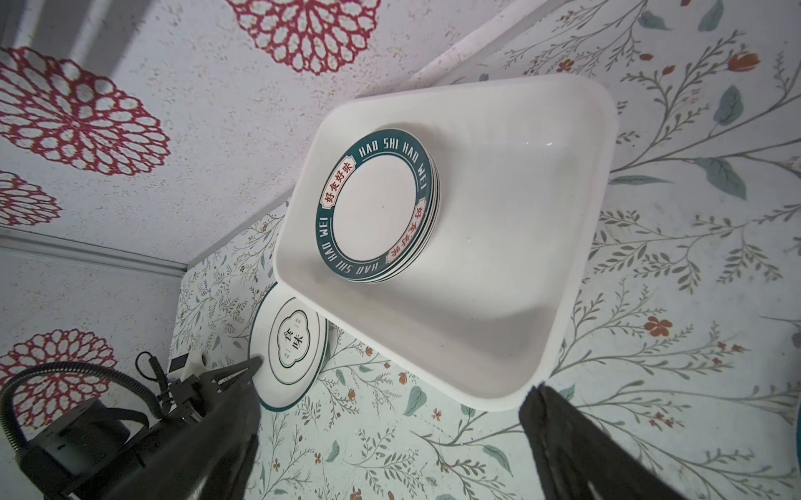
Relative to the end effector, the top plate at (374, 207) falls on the left.
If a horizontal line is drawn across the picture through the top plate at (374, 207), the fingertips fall below it.
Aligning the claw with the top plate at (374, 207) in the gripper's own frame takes 1in left and 1in down.
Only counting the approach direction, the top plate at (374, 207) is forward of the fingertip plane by 11in.
